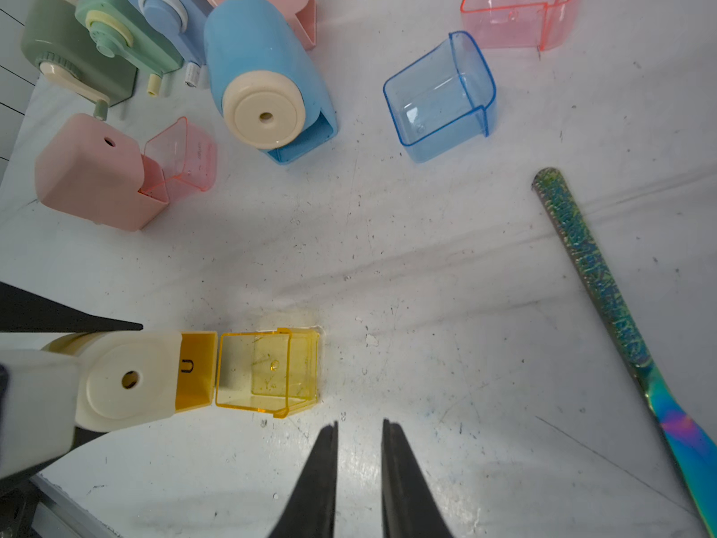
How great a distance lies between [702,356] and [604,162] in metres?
0.099

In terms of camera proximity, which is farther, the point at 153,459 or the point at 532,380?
the point at 153,459

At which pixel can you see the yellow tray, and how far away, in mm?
[267, 373], 219 mm

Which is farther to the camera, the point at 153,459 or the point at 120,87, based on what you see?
the point at 120,87

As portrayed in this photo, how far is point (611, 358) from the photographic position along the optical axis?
0.149 m

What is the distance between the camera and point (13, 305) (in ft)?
0.456

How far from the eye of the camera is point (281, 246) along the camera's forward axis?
9.34 inches

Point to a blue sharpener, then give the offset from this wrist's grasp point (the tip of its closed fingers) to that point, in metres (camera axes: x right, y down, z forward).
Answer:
[267,84], offset (-0.052, -0.147, 0.074)

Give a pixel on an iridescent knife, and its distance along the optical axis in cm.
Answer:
(617, 302), 14.8 cm

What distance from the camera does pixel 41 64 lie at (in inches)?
12.05

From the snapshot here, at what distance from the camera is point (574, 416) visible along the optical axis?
0.150m

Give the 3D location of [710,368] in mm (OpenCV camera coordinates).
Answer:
(159, 42, 135)

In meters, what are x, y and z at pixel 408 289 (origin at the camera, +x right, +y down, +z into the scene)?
(0.032, 0.012, 0.193)

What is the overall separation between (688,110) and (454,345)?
16.7 centimetres

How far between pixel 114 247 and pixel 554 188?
0.393 metres

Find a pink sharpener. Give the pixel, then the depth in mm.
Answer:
(91,172), 236 mm

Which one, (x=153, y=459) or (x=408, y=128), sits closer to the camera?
(x=408, y=128)

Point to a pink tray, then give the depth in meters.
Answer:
[519,23], 0.198 meters

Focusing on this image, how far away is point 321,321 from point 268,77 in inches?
5.62

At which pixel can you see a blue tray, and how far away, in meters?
(440, 97), 0.210 meters

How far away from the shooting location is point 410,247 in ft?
0.648

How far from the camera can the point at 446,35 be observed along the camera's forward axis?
0.218m

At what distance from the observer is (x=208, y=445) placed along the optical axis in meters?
0.227
